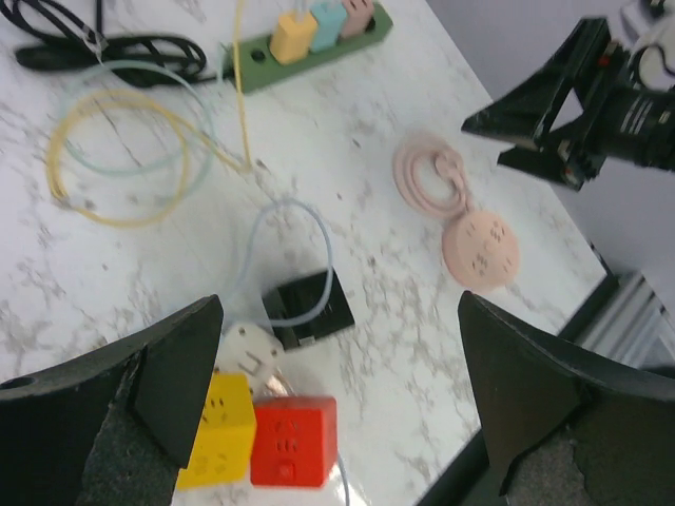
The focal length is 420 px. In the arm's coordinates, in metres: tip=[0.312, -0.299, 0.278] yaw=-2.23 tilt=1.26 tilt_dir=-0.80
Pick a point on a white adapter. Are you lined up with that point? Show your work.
White adapter: at (249, 352)
Where the gripper would land if lowered straight down: (232, 367)
Error right in the picture ~ 0.015 m
Error up in the picture ~ 0.014 m
Picture right, in the arm's axes = (cos(yaw), sin(yaw)) = (cos(-2.23), sin(-2.23)) = (-0.612, -0.790)
Picture up, in the arm's axes = (-sin(yaw), cos(yaw)) = (0.790, -0.612)
Move = error right * picture right + error up * picture up = 0.015 * (-0.612, -0.790) + 0.014 * (0.790, -0.612) = (0.002, -0.020) m
Goal = tip + move = (0.312, -0.299) + (0.002, -0.020) = (0.314, -0.319) m
Length of the move = sqrt(0.002**2 + (-0.020)**2) = 0.02010 m
Lined up (within 0.02 m)? 0.02010 >= 0.02, so no
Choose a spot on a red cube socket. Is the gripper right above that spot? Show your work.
Red cube socket: at (296, 436)
Where the gripper would land if lowered straight down: (232, 367)
Error right in the picture ~ 0.046 m
Error up in the picture ~ -0.056 m
Picture right, in the arm's axes = (cos(yaw), sin(yaw)) = (cos(-2.23), sin(-2.23)) = (-0.612, -0.790)
Picture up, in the arm's axes = (-sin(yaw), cos(yaw)) = (0.790, -0.612)
Move = error right * picture right + error up * picture up = 0.046 * (-0.612, -0.790) + (-0.056) * (0.790, -0.612) = (-0.072, -0.002) m
Goal = tip + move = (0.312, -0.299) + (-0.072, -0.002) = (0.240, -0.301) m
Length of the move = sqrt((-0.072)**2 + (-0.002)**2) = 0.072 m
Lined up (within 0.02 m)? 0.072 >= 0.02, so no
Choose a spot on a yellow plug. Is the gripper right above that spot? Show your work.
Yellow plug: at (226, 432)
Where the gripper would land if lowered straight down: (232, 367)
Error right in the picture ~ -0.009 m
Error up in the picture ~ -0.051 m
Picture right, in the arm's axes = (cos(yaw), sin(yaw)) = (cos(-2.23), sin(-2.23)) = (-0.612, -0.790)
Picture up, in the arm's axes = (-sin(yaw), cos(yaw)) = (0.790, -0.612)
Move = error right * picture right + error up * picture up = -0.009 * (-0.612, -0.790) + (-0.051) * (0.790, -0.612) = (-0.035, 0.038) m
Goal = tip + move = (0.312, -0.299) + (-0.035, 0.038) = (0.277, -0.261) m
Length of the move = sqrt((-0.035)**2 + 0.038**2) = 0.052 m
Lined up (within 0.02 m)? 0.052 >= 0.02, so no
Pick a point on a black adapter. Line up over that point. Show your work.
Black adapter: at (291, 299)
Where the gripper would land if lowered straight down: (232, 367)
Error right in the picture ~ 0.040 m
Error up in the picture ~ 0.055 m
Picture right, in the arm's axes = (cos(yaw), sin(yaw)) = (cos(-2.23), sin(-2.23)) = (-0.612, -0.790)
Picture up, in the arm's axes = (-sin(yaw), cos(yaw)) = (0.790, -0.612)
Move = error right * picture right + error up * picture up = 0.040 * (-0.612, -0.790) + 0.055 * (0.790, -0.612) = (0.019, -0.065) m
Goal = tip + move = (0.312, -0.299) + (0.019, -0.065) = (0.331, -0.364) m
Length of the move = sqrt(0.019**2 + (-0.065)**2) = 0.068 m
Lined up to begin with (within 0.02 m)? 0.068 >= 0.02, so no
